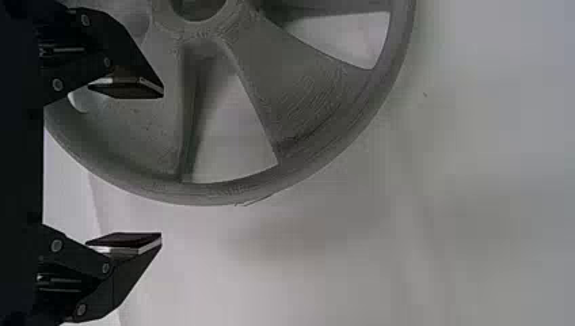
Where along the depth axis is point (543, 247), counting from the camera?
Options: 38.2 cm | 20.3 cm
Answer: 20.3 cm
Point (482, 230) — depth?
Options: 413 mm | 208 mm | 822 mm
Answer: 208 mm
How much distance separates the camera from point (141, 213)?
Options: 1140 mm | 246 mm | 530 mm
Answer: 246 mm
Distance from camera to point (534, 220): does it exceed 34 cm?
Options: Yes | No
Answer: No
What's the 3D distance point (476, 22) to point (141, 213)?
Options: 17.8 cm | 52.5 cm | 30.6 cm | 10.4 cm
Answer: 30.6 cm
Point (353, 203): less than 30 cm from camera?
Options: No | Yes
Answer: Yes
